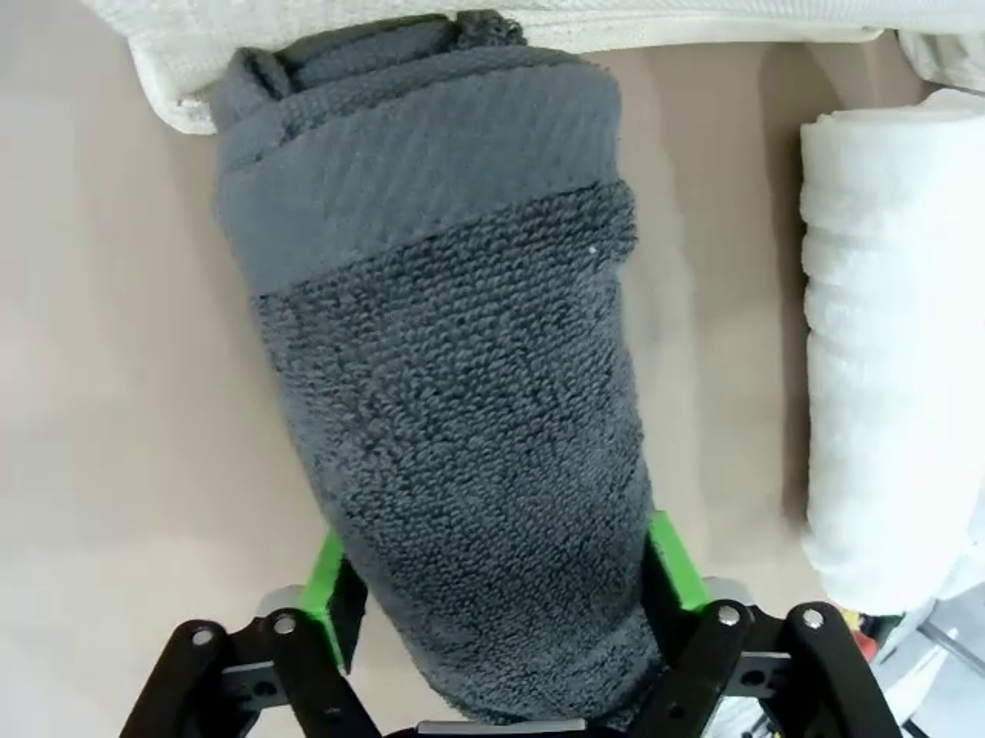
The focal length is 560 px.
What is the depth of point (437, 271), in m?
0.08
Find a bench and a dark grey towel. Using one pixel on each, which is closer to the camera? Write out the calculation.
Bench: pixel (108, 386), depth ≈ 13.1 cm
Dark grey towel: pixel (448, 371), depth ≈ 8.5 cm
Comparison: 8.5 < 13.1
Closer to the camera: dark grey towel
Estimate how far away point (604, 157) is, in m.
0.09
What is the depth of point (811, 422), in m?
0.21
